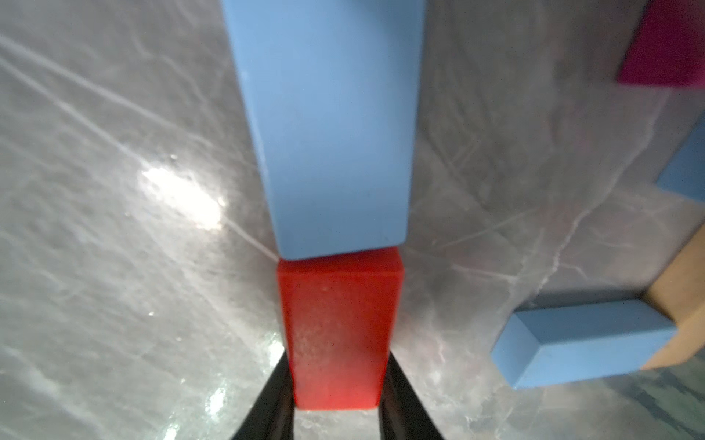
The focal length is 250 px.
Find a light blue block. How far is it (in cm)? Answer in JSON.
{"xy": [578, 343], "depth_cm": 9.1}
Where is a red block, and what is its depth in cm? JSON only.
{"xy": [339, 292], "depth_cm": 6.0}
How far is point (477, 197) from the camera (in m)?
0.071
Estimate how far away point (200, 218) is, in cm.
6.3
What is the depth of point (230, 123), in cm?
5.3
